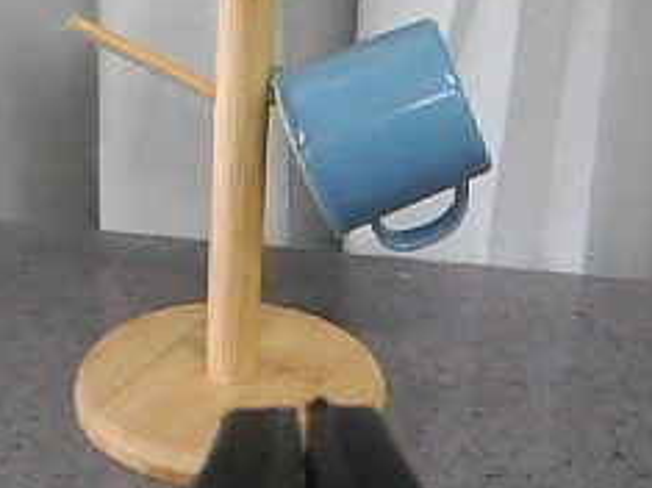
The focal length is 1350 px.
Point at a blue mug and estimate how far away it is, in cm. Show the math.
Location: (375, 117)
Opposite edges: (303, 177), (469, 112)
Span in the image = sqrt((469 - 303)^2 + (177 - 112)^2) = 178 px
Real span ≈ 6.7 cm
Distance from the camera = focal length * real span / span in the image = 1350 * 6.7 / 178 = 50.8 cm
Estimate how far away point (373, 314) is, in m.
0.655
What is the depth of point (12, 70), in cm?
74.1
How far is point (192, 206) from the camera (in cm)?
73.0
